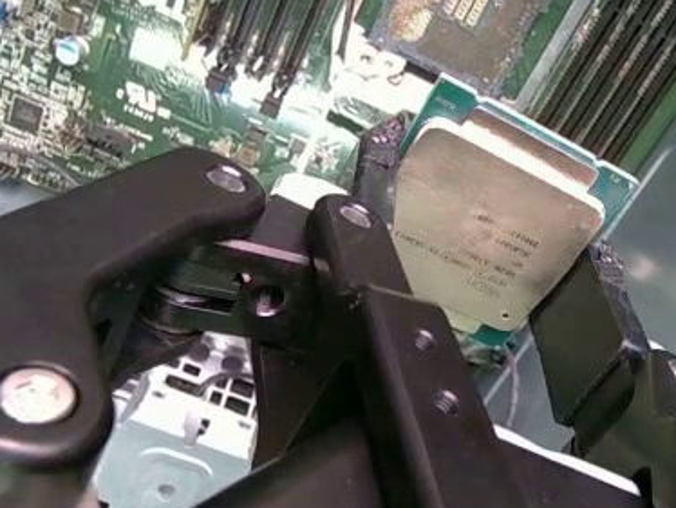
Question: what depth is the surface at (521, 423) at
(in centimeters)
Answer: about 28.9 centimeters

Question: Is the surface at (131, 149) farther from the camera than the surface at (143, 348), or is it the other way around?
Answer: the surface at (131, 149)

Question: please estimate depth for the surface at (234, 391)
(in centimeters)
Answer: about 27.4 centimeters

Question: Tell me the distance between the camera and the surface at (24, 80). (in centimeters)
Answer: about 27.9 centimeters

Question: Would you say the surface at (564, 169) sits under 10 centimeters away from the camera? Write 1 for yes and 0 for no.
Answer: 0

